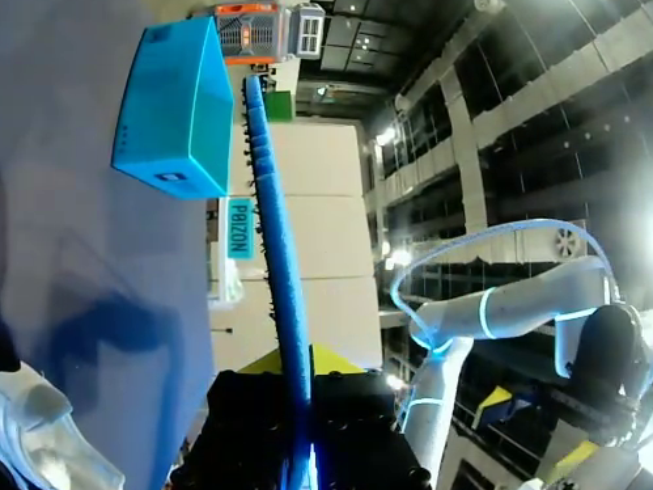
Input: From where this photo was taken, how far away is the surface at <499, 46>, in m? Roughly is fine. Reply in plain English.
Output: Measured from the camera, the surface at <499, 46> is 3.39 m away.
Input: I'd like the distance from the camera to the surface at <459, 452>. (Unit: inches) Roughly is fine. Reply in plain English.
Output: The z-distance from the camera to the surface at <459, 452> is 157 in.
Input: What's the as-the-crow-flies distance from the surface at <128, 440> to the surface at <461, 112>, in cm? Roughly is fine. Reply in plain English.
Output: Taking depth into account, the surface at <128, 440> and the surface at <461, 112> are 608 cm apart.
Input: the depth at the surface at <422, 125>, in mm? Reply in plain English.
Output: The camera sees the surface at <422, 125> at a depth of 6005 mm.
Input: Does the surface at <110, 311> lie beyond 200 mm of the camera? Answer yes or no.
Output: Yes.
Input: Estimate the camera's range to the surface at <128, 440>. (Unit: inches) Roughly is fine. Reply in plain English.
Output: From where the picture was taken, the surface at <128, 440> is about 11 in away.
